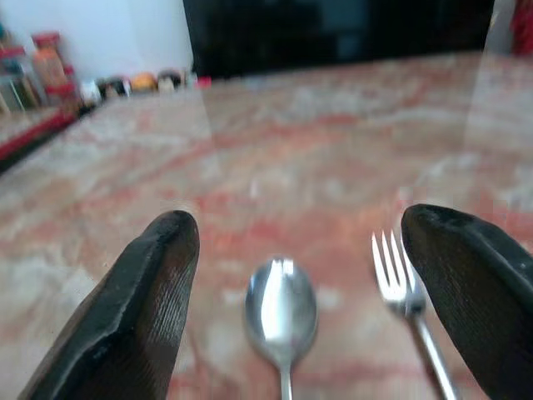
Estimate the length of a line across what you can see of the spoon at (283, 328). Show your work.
Real size ≈ 3.8 cm
Edge pixels: (245, 328), (316, 328)
Size in the image = 316 - 245 = 71 px
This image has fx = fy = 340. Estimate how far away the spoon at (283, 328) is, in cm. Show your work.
Depth = focal length × real size / size in the image = 340 × 3.8 / 71 = 18.2 cm
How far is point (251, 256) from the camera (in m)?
0.245
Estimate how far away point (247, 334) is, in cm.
18.6
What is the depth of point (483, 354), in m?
0.070
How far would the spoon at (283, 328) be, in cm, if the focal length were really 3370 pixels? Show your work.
Depth = focal length × real size / size in the image = 3370 × 3.8 / 71 = 180.4 cm
